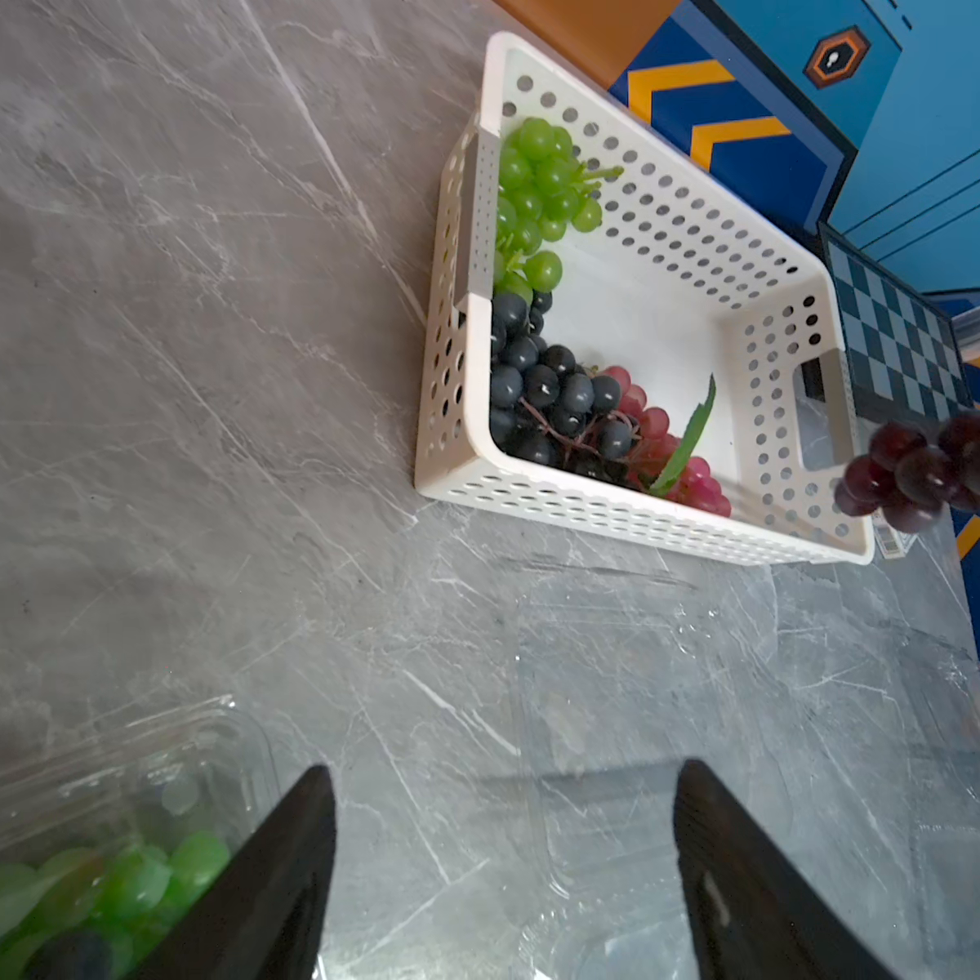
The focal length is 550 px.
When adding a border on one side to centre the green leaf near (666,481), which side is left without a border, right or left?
left
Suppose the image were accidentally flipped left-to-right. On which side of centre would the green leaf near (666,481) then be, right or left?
left
